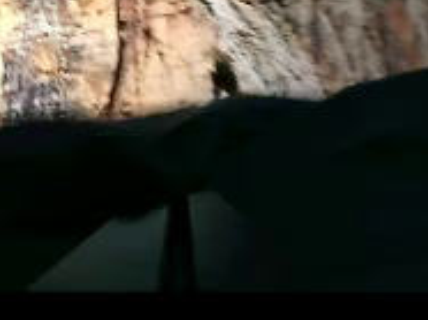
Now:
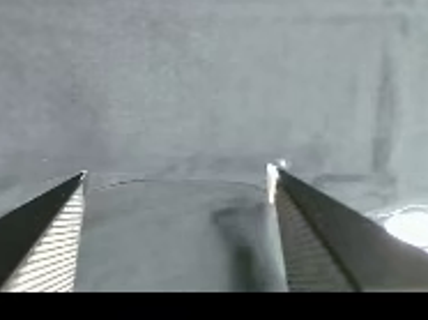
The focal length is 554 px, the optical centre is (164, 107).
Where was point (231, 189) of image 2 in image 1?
out of view
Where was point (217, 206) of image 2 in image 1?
out of view
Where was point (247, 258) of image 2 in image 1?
out of view
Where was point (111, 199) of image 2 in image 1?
out of view
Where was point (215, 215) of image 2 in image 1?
out of view
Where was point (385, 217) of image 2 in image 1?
out of view
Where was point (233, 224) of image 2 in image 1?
out of view
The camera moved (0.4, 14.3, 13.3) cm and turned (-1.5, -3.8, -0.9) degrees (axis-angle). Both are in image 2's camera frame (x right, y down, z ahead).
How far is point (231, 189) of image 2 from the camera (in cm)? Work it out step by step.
In image 1: out of view, so can't triangulate
Depth by eye ≈ 31.2 cm
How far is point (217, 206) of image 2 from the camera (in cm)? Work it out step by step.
In image 1: out of view, so can't triangulate
Depth by eye ≈ 31.1 cm
